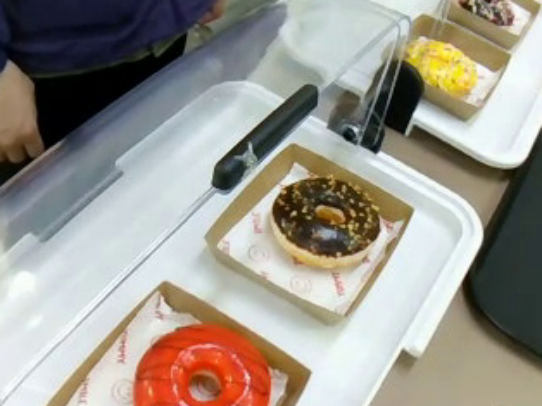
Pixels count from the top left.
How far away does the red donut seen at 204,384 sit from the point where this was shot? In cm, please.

41.3cm

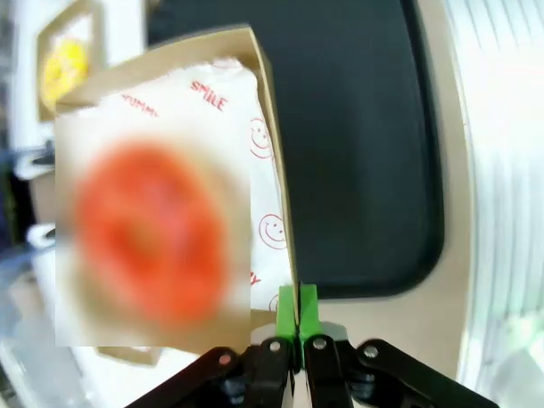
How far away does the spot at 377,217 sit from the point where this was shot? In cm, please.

27.9cm

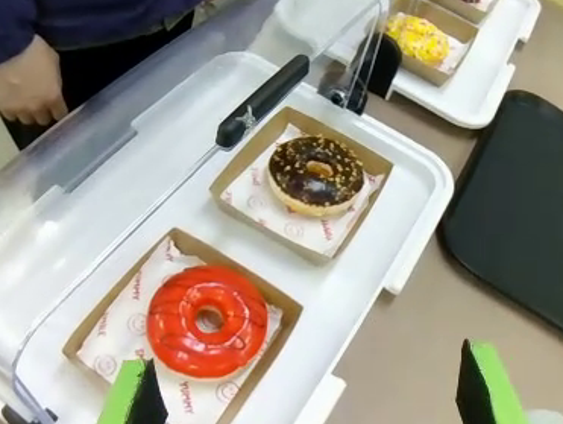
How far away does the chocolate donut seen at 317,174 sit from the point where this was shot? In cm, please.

52.6cm

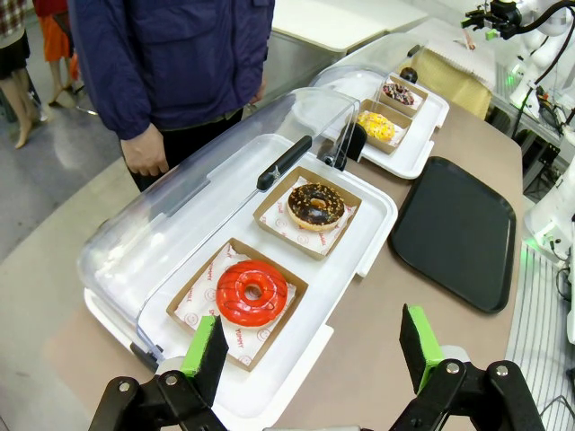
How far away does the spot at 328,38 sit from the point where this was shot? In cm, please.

108.6cm

